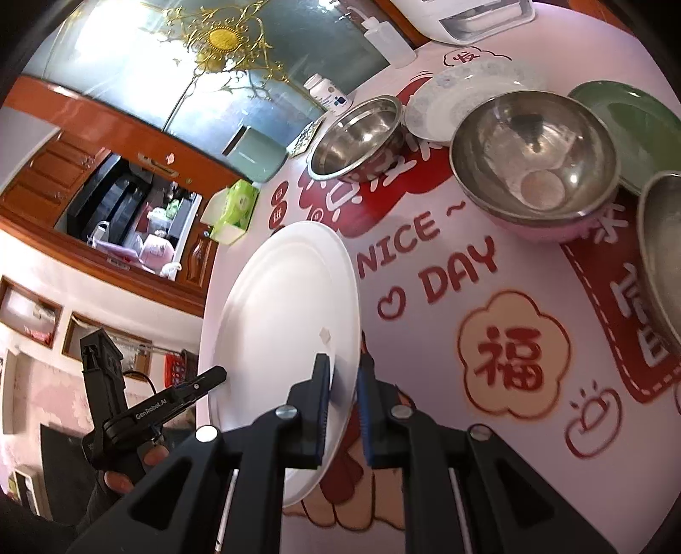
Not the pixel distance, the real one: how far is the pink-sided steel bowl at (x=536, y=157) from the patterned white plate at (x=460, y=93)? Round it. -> 19 cm
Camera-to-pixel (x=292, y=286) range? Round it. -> 19 cm
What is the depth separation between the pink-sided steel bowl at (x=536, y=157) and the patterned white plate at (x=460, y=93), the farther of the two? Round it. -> 10 cm
